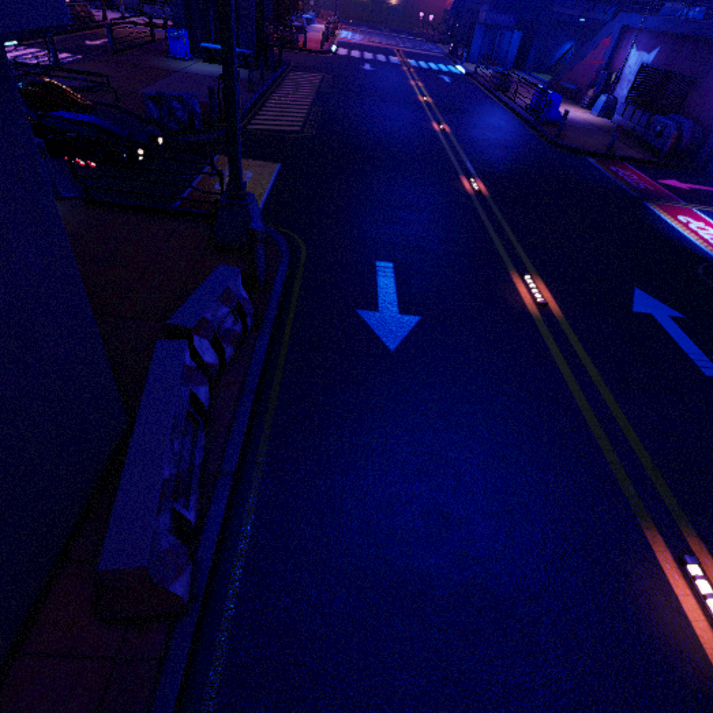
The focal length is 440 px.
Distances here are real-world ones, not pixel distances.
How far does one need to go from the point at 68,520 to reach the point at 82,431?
2.51ft

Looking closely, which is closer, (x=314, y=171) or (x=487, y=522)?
(x=487, y=522)

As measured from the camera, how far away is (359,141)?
52.6ft

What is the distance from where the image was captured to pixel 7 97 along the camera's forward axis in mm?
2753

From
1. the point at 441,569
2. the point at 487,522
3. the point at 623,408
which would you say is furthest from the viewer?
the point at 623,408

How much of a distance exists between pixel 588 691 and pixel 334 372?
437cm

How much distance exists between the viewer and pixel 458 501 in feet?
15.7

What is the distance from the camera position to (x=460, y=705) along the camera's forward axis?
3.31m

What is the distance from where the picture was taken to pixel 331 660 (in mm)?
3446

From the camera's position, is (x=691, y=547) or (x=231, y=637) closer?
(x=231, y=637)

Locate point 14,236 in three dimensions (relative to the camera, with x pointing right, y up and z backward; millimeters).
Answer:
(-2206, 765, -2874)

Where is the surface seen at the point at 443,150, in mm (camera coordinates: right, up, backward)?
(3218, 7542, -16563)

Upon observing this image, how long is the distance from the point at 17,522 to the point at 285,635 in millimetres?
2220

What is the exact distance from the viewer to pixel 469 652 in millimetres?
3616

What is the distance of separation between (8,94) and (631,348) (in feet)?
28.5

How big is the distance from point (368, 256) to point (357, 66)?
2798 centimetres

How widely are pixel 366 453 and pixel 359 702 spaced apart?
2.46 metres

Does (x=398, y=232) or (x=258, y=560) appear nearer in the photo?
(x=258, y=560)

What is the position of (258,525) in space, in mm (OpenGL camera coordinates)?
(-984, -1702, -4281)

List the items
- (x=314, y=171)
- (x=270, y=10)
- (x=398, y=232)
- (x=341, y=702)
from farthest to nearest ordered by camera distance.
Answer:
(x=270, y=10), (x=314, y=171), (x=398, y=232), (x=341, y=702)

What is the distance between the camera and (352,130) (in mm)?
17124

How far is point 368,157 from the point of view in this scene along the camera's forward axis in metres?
14.6

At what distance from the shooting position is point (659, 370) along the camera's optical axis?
24.0ft
